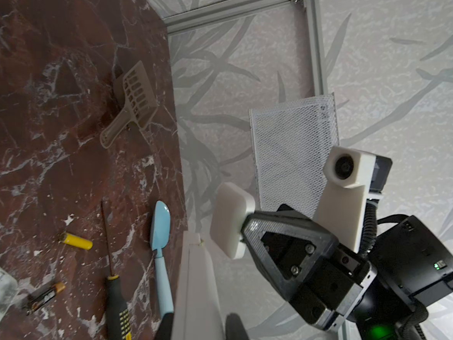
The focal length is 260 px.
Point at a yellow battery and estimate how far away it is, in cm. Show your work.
Pixel: (68, 239)
Endpoints: (60, 236), (92, 246)
Apparent size = √((92 − 60)² + (246 − 236)²) = 34 px
Physical size ≈ 4.0 cm
Distance from the camera = focal length × physical size / apparent size = 260 × 4.0 / 34 = 30.6 cm
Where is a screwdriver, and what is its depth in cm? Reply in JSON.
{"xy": [117, 308], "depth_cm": 34.2}
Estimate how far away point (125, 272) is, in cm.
40.0
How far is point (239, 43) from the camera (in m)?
0.69
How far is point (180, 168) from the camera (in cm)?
68.3
